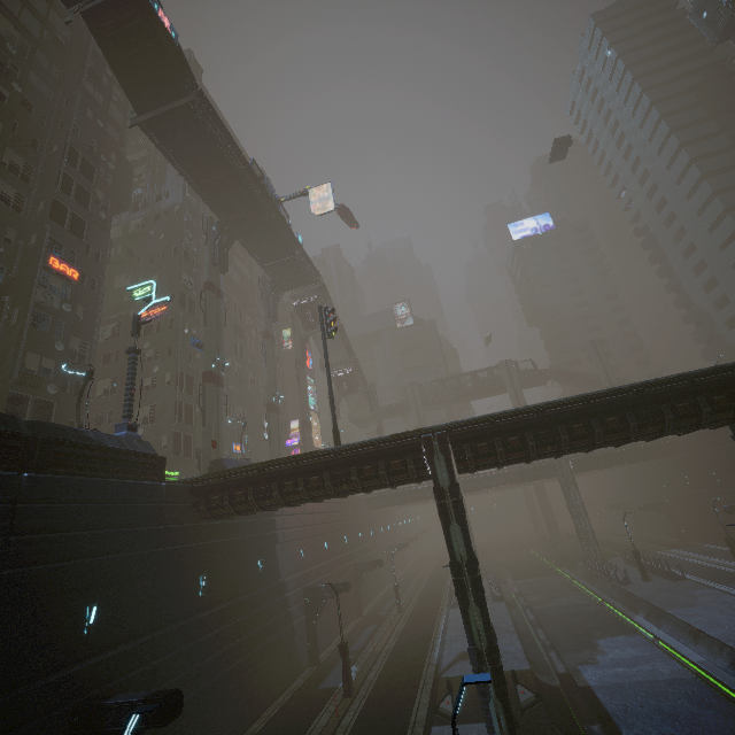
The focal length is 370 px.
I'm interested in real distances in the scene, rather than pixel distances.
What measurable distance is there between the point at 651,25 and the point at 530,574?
86609 mm

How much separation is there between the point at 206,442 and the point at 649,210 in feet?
242

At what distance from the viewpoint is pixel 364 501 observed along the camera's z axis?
166 feet

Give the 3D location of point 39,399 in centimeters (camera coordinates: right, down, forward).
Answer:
(-2000, 193, 2242)

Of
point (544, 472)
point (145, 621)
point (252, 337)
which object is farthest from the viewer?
point (252, 337)

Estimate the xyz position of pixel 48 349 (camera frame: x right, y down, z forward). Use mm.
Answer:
(-20420, -1141, 23547)

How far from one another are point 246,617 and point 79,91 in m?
42.4

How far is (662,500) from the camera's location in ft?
167

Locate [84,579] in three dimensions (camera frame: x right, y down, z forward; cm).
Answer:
(-989, 740, 1284)

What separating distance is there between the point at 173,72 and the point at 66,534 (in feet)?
96.1

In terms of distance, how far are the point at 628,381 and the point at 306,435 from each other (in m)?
51.8

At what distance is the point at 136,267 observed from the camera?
43250mm

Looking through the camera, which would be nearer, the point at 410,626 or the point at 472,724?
the point at 472,724

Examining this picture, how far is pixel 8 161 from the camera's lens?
83.9 ft

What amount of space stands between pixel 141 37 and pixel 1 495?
95.9 feet

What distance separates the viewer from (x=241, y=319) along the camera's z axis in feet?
174

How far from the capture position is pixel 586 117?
235ft

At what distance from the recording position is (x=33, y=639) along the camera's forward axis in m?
11.2

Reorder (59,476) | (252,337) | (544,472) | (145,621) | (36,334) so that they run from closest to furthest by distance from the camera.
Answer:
(59,476), (145,621), (36,334), (544,472), (252,337)

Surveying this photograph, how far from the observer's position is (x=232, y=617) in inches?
773

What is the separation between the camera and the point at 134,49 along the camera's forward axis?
24734mm

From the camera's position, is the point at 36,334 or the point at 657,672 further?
the point at 36,334
